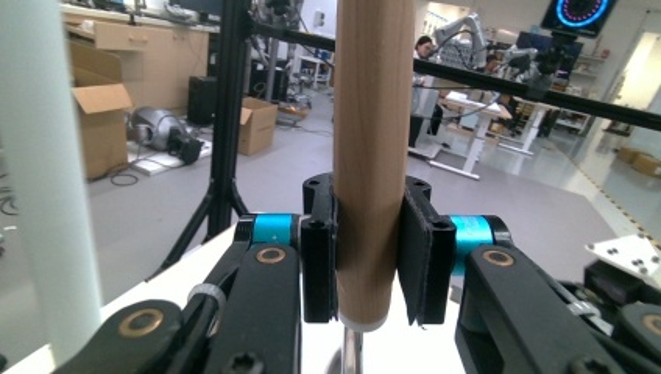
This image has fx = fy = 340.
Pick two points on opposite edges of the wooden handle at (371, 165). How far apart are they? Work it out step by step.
Physical span ≈ 1.9 cm
Edges: (334, 164), (404, 166)
Span in the image = √((404 - 334)² + (166 - 164)²) = 70 px
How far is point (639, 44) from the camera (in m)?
4.265
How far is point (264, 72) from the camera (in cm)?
351.1
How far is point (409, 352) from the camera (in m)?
0.472
